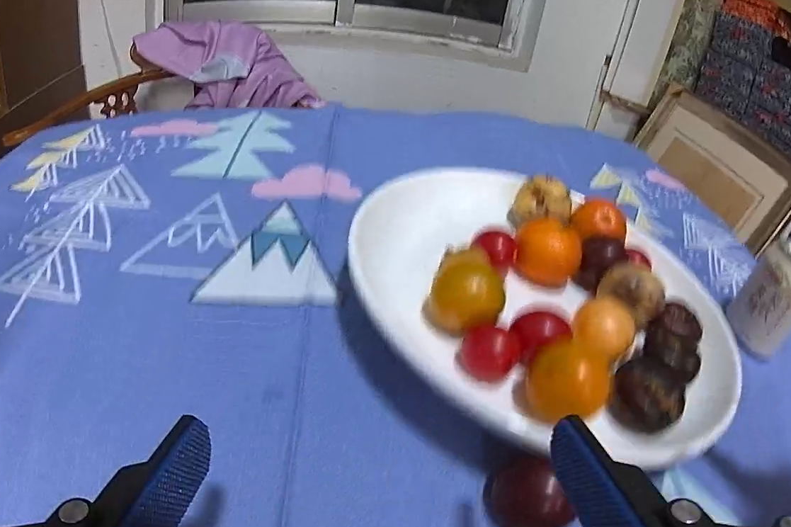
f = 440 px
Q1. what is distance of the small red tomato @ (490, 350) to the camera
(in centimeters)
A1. 19.1 cm or so.

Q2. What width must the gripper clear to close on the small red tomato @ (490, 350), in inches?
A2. I'd say 1.1 in.

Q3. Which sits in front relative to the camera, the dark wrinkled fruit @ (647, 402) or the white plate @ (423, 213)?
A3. The dark wrinkled fruit is closer.

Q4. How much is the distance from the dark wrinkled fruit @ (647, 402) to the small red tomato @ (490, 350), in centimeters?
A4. ~8.3 cm

